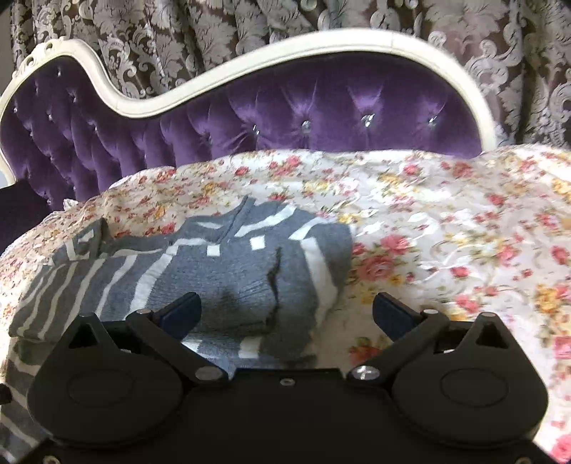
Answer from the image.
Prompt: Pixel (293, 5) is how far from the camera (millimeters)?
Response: 298 millimeters.

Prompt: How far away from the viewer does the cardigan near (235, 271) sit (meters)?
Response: 0.182 meters.

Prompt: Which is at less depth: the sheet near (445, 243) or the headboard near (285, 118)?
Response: The sheet.

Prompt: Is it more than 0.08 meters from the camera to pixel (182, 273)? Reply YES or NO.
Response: YES.

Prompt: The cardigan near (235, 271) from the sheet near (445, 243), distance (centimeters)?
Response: 16.3 centimeters.

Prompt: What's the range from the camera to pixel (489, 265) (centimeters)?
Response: 15.5 centimeters.

